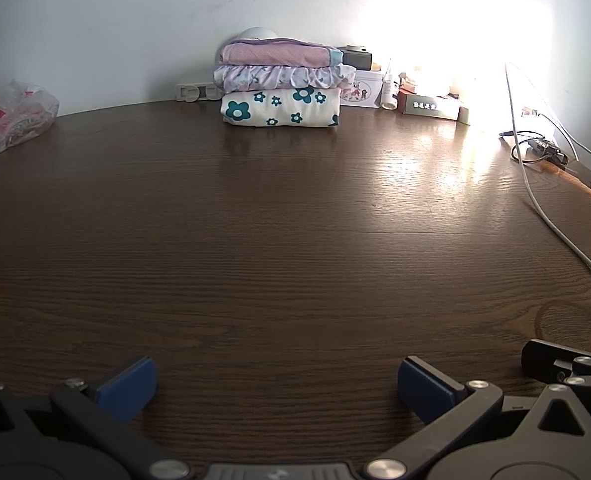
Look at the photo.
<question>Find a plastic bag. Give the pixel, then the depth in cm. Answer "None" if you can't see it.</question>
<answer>1,117, 47.9 centimetres</answer>
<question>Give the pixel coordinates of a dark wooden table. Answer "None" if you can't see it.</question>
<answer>259,233</answer>
